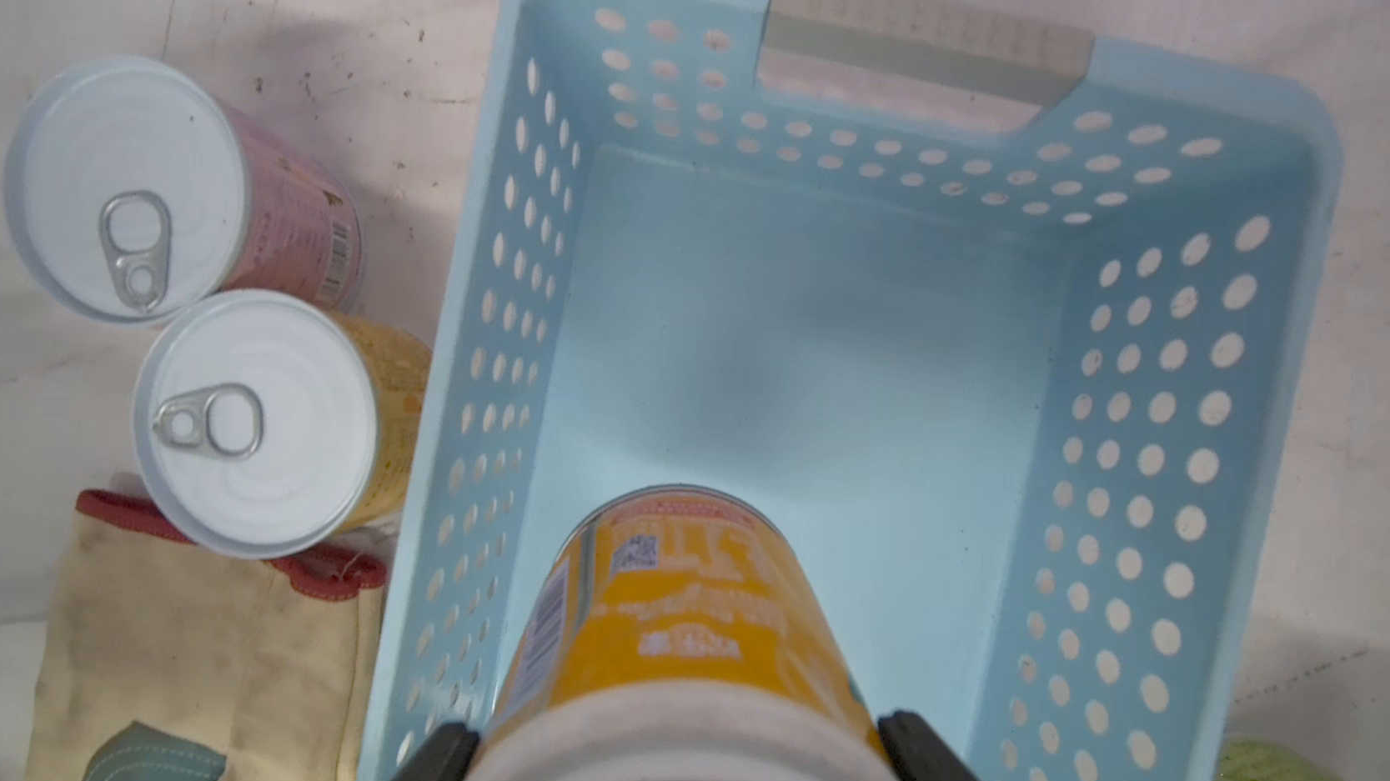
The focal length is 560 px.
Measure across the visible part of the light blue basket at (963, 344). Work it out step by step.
Real span ~ 20.9 cm
Edge pixels: (435, 363), (1265, 523)
Span in the image = sqrt((1265 - 435)**2 + (523 - 363)**2) = 845 px
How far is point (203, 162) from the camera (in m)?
0.167
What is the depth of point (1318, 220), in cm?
13.5
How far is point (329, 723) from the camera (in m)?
0.217
